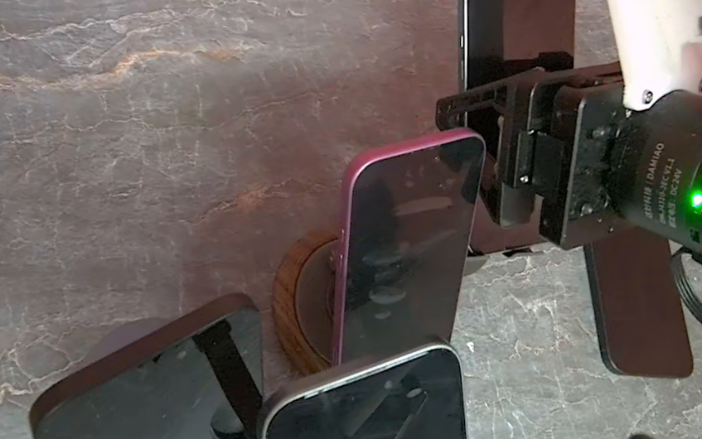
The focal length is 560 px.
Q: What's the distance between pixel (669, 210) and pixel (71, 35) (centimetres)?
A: 33.9
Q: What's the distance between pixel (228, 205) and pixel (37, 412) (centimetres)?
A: 19.1
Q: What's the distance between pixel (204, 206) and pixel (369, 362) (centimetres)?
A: 18.3
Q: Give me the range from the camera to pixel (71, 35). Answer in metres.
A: 0.340
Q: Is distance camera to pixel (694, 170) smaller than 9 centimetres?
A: Nope.
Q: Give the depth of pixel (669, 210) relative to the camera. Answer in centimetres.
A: 21.8
